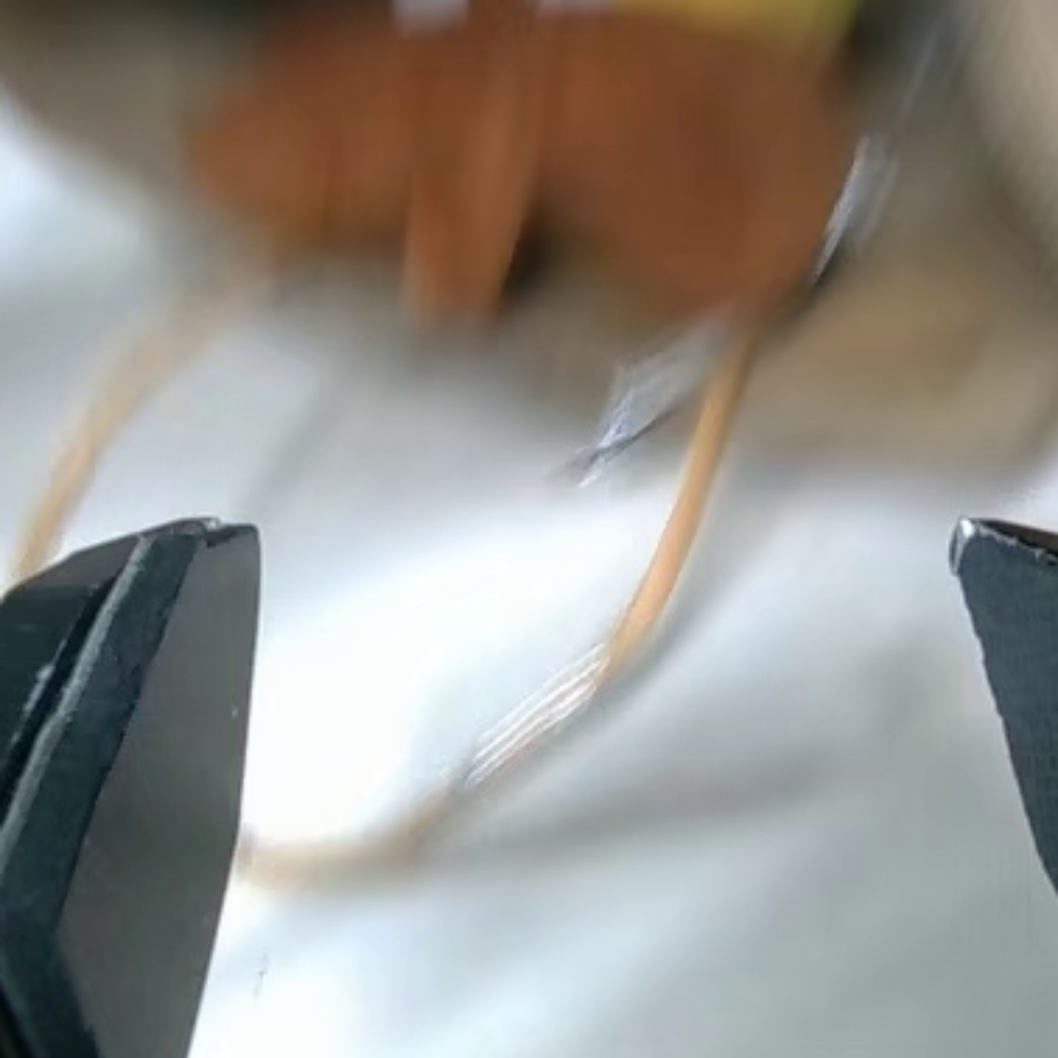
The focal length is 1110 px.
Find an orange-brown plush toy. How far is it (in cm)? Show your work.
Pixel: (359, 155)
Opposite edges: (212, 108), (831, 212)
Apparent span = √((831 - 212)² + (212 - 108)²) = 628 px
True span ≈ 9.2 cm
Distance = focal length · true span / apparent span = 1110 · 9.2 / 628 = 16.3 cm
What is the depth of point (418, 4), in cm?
17.4
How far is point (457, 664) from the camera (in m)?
0.158
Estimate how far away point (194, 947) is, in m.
0.073
